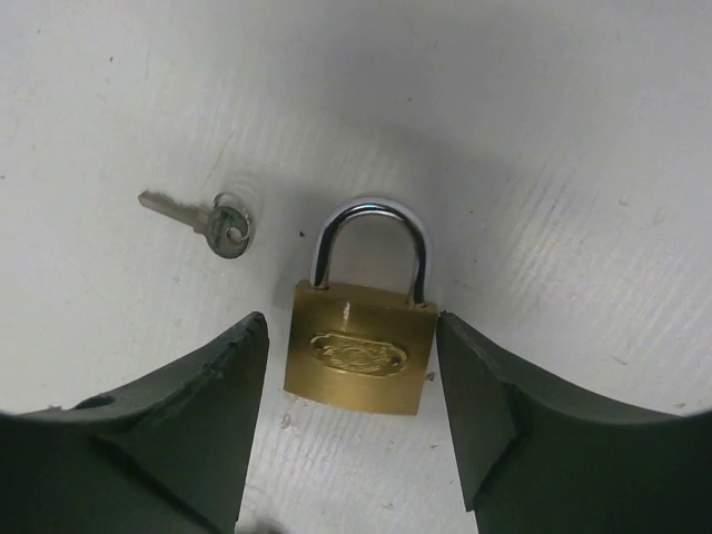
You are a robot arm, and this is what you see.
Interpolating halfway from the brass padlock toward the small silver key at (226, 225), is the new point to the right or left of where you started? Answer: Left
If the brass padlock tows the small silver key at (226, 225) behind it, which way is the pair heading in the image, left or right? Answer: Right
